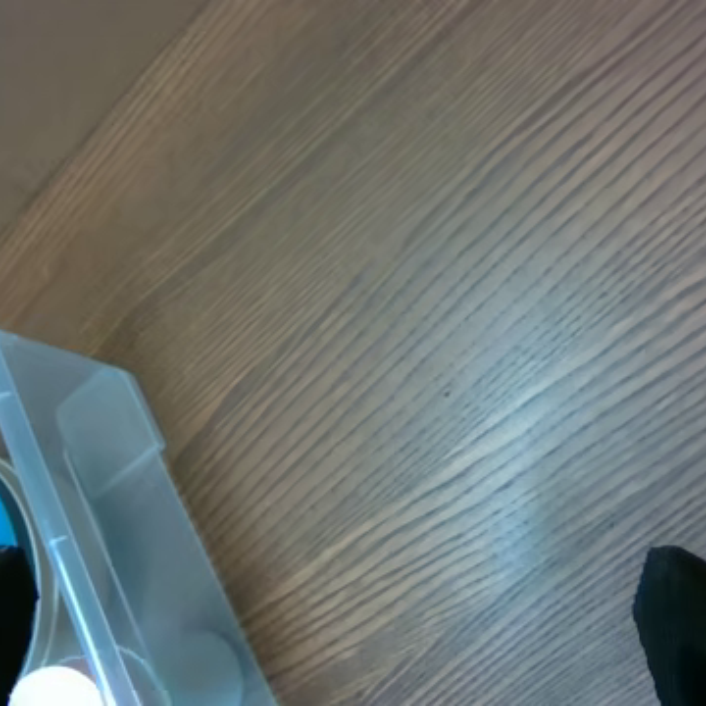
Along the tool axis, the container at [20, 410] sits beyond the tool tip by 20.4 cm.
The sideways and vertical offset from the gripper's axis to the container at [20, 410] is 15.4 cm to the left and 8.8 cm down.
